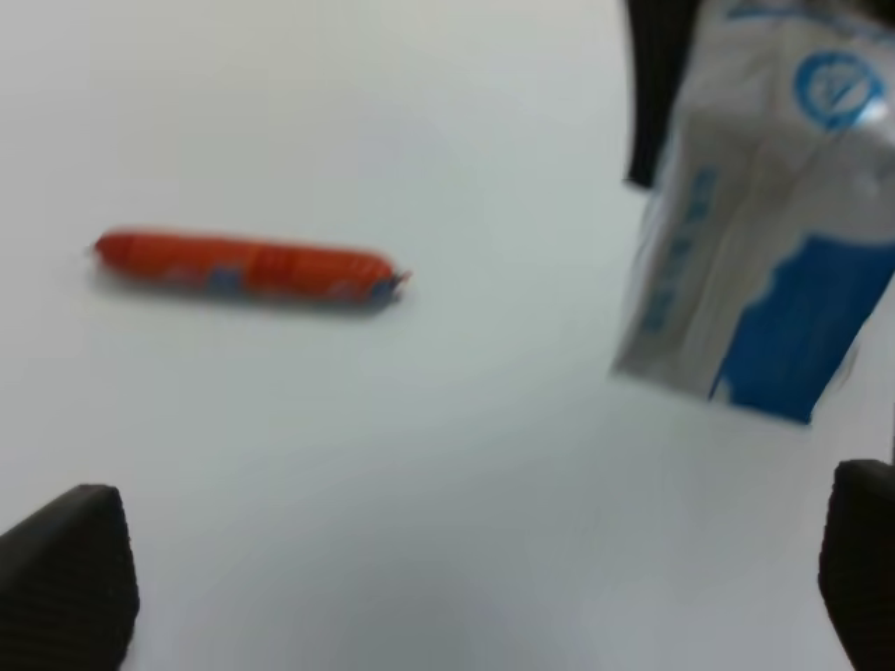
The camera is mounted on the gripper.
Out of the red sausage-shaped tube and the carton, the one further from the camera is the red sausage-shaped tube.
The true length of the red sausage-shaped tube, not its pixel size, is 166 millimetres.
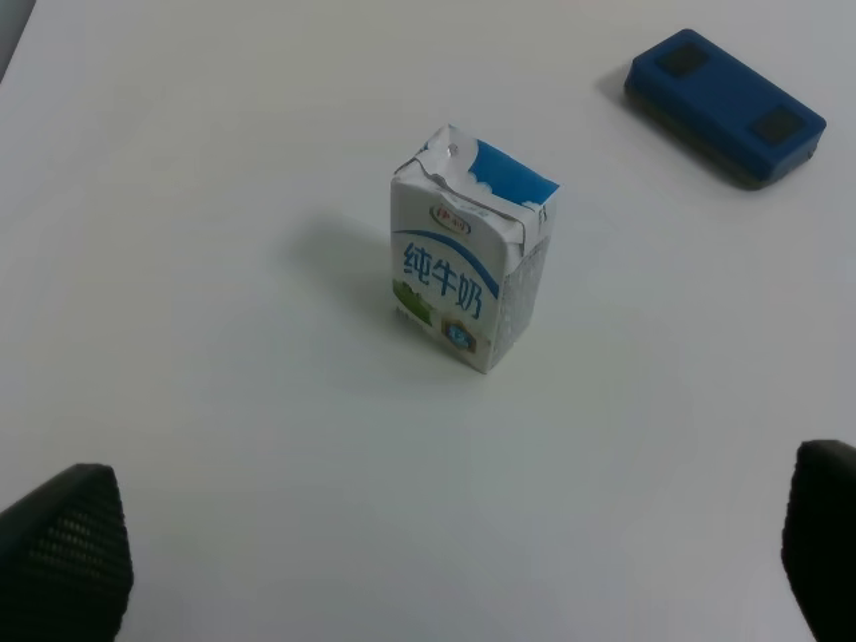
Out of the blue block and the carton, the one further from the camera is the blue block.
The true length of the blue block, not its pixel size, is 117 millimetres.
